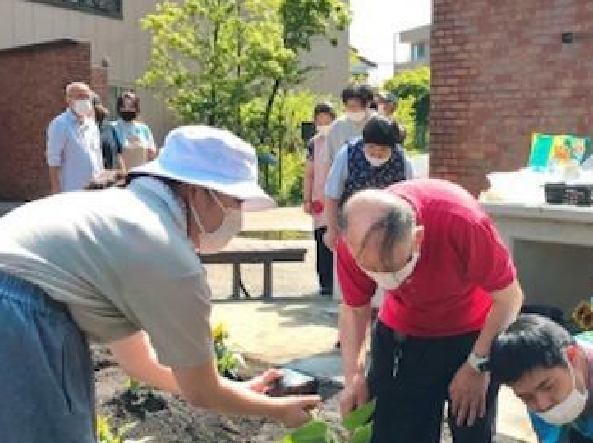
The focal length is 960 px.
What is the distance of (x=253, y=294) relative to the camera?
30.2 feet

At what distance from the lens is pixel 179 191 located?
226 cm

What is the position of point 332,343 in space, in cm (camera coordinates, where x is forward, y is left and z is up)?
(676, -26, -86)

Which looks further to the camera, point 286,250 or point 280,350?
point 286,250

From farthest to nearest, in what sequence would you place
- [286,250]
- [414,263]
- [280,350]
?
1. [286,250]
2. [280,350]
3. [414,263]

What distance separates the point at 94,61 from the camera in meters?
23.7

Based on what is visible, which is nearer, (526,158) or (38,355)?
(38,355)

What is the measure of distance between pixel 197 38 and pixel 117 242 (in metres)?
20.8

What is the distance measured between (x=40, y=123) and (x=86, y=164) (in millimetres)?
11363

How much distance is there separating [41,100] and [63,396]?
58.6 ft

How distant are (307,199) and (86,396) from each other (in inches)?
242

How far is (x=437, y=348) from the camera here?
3101 mm

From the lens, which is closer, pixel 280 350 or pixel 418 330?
pixel 418 330

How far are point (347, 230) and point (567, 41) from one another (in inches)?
253

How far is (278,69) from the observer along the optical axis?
2216cm

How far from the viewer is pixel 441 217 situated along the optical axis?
2910mm

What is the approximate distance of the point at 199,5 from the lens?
22209 millimetres

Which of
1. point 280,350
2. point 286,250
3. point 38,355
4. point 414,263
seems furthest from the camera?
point 286,250

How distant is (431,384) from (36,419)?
1453mm

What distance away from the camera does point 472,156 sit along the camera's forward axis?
9.40 meters

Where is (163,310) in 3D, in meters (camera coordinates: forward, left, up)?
(2.07, 0.28, -0.19)

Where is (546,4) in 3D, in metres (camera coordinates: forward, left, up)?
(8.72, -2.29, 2.01)

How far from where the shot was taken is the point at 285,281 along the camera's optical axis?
9.88 meters
